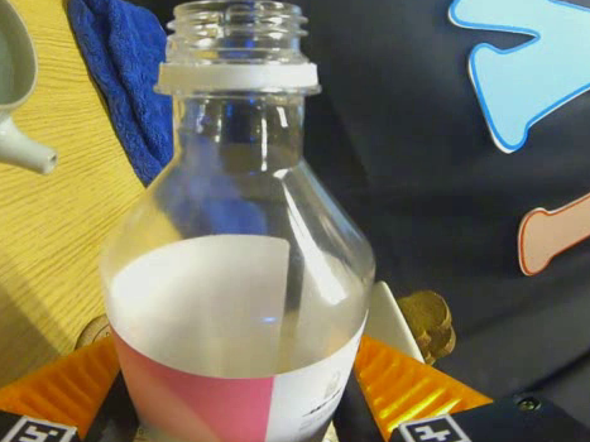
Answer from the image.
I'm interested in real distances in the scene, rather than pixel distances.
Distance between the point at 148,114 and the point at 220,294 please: 318 millimetres.
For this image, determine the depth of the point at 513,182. 452 millimetres.
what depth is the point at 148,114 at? 339 millimetres.
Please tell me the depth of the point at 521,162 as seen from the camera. 440 millimetres.
